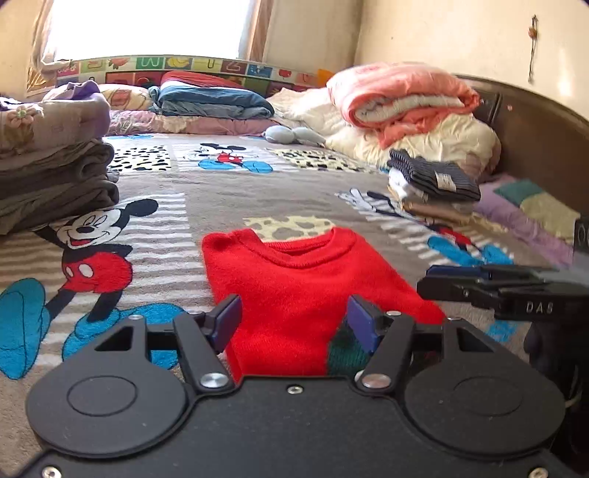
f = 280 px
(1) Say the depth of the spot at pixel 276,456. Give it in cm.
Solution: Close to 4 cm.
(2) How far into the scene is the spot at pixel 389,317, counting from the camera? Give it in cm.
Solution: It's about 10 cm away.
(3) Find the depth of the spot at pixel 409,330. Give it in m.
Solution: About 0.08 m.
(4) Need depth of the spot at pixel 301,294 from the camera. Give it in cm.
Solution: Maybe 20 cm.
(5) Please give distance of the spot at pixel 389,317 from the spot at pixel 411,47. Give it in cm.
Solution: Just about 185 cm.
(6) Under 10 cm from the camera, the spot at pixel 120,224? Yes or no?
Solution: no
